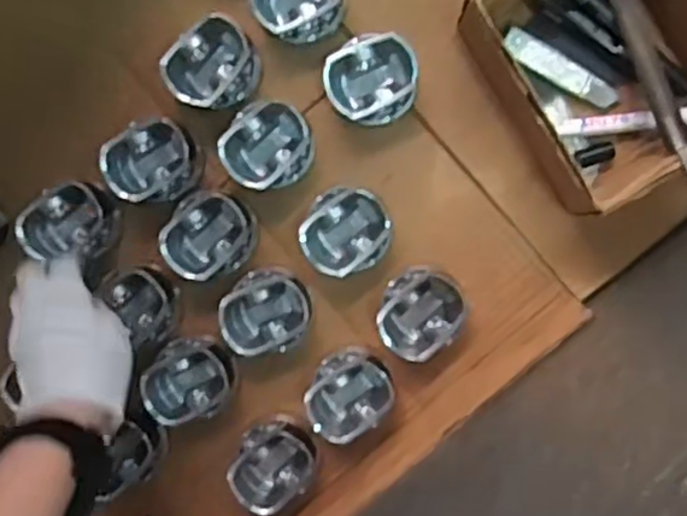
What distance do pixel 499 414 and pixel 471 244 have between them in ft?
0.51

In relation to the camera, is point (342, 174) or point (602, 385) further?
point (342, 174)

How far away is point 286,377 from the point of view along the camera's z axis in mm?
704

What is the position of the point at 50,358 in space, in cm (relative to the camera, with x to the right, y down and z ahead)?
(-19.5, 6.7, 49.8)

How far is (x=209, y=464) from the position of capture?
71.4 centimetres

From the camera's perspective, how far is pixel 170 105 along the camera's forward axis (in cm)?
66.9

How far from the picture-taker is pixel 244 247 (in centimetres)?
66.4

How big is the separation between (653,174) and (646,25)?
126mm

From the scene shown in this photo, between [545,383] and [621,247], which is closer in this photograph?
[545,383]

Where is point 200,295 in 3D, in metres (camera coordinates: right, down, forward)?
(-0.132, 0.035, 0.693)

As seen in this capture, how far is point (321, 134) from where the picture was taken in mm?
673

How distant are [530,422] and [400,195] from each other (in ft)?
0.76

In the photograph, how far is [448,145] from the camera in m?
0.66

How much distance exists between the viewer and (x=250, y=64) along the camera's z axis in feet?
2.15

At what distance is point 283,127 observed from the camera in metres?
0.67

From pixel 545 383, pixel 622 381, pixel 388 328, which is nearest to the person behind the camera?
pixel 622 381

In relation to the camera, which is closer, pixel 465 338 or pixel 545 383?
pixel 545 383

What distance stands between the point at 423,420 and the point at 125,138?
358mm

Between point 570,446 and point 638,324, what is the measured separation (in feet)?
0.42

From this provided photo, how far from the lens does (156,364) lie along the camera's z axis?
65.7 centimetres

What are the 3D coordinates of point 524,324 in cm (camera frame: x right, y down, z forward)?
(16.1, 6.0, 67.1)

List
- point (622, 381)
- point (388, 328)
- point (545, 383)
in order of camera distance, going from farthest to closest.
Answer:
point (388, 328) > point (545, 383) > point (622, 381)

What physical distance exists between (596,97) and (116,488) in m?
0.53
